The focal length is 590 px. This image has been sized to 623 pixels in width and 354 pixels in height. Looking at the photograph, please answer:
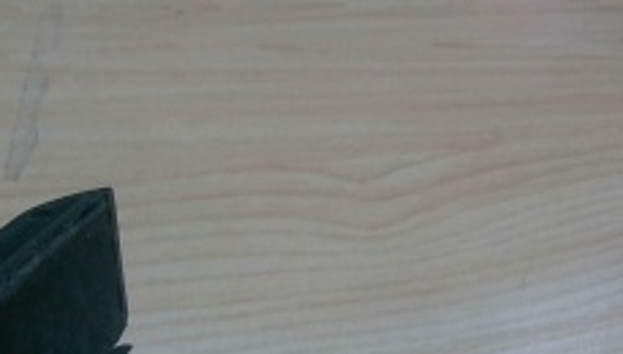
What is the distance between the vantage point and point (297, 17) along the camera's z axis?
0.345 metres

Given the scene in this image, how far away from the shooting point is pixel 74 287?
3.01 inches

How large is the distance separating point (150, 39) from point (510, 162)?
0.630 feet

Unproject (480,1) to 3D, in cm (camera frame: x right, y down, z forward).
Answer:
(11.1, -11.5, 38.4)

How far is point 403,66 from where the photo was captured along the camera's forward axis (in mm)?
301

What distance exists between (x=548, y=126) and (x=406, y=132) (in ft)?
0.214

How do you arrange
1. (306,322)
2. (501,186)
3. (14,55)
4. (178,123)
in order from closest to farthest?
(306,322)
(501,186)
(178,123)
(14,55)

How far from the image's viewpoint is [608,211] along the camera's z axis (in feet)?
0.698

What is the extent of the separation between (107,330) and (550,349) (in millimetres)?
127

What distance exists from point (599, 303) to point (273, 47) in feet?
0.665

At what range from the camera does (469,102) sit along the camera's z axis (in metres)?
0.274

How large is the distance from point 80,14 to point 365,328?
25.5cm

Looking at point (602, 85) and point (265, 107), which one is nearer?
point (265, 107)

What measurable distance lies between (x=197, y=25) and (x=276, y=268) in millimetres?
188

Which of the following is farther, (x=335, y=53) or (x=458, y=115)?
(x=335, y=53)

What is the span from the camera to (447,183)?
0.224 meters

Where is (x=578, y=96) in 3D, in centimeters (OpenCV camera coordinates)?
(13.0, -3.9, 28.2)

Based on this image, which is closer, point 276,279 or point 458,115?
point 276,279

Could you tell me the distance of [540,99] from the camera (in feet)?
0.917

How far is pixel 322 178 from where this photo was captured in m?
0.223

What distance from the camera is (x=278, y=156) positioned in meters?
0.234

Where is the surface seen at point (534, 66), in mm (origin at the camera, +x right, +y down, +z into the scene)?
(118, -58, 307)

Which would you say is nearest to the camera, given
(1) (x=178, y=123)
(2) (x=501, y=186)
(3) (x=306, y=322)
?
(3) (x=306, y=322)
